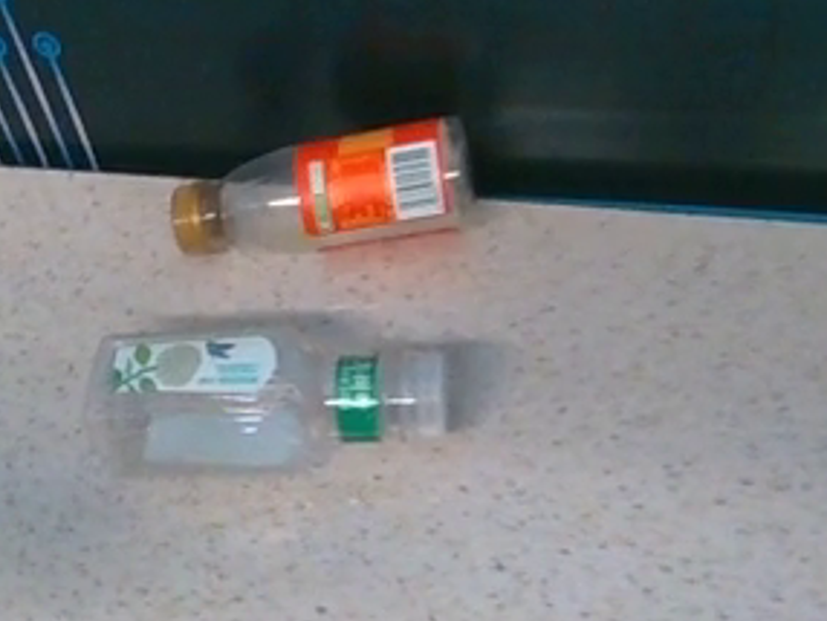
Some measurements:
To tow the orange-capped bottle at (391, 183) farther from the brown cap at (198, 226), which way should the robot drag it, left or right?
Right.
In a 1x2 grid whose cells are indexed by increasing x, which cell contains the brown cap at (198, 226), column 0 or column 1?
Column 0.
